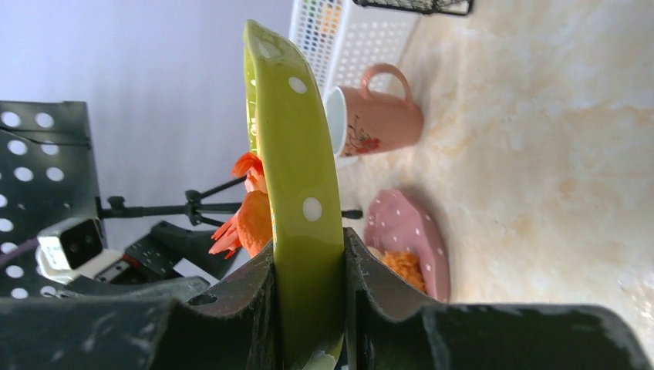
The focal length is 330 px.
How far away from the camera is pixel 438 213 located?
0.374 meters

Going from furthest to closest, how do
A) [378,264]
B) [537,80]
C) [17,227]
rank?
[17,227], [537,80], [378,264]

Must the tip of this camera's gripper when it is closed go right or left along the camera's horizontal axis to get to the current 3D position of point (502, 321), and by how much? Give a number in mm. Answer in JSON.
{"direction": "right", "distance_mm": 21}

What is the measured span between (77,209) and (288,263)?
607 millimetres

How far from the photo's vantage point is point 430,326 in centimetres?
3.8

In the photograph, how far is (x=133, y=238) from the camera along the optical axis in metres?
0.658

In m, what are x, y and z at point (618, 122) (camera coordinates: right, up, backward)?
(0.175, 0.039, -0.198)

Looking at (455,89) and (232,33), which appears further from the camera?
(232,33)

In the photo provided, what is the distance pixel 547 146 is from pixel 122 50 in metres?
0.816

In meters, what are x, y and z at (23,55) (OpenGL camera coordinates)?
(-0.615, 0.266, -0.668)

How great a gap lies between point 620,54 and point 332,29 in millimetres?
477

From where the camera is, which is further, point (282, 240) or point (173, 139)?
point (173, 139)

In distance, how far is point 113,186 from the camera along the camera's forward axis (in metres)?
0.718

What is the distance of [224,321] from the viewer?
4.4cm

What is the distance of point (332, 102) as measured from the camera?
1.356ft

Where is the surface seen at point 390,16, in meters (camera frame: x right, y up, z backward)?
(0.071, 0.190, -0.369)

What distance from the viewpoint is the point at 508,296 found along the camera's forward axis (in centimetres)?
28.3

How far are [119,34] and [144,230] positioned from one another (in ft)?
1.408

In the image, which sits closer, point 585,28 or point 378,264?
point 378,264

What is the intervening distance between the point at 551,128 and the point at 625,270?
4.05 inches

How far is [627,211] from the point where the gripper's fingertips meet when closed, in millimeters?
187

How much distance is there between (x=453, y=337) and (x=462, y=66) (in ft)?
1.128

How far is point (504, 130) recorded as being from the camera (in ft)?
0.918

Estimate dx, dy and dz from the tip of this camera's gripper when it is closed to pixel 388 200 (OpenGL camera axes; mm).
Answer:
(88, 2, -309)

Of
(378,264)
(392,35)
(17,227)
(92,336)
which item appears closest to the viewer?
(92,336)

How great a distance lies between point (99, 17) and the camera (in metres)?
0.704

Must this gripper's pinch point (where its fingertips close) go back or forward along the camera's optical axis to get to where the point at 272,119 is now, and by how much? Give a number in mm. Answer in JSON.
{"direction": "back", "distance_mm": 44}
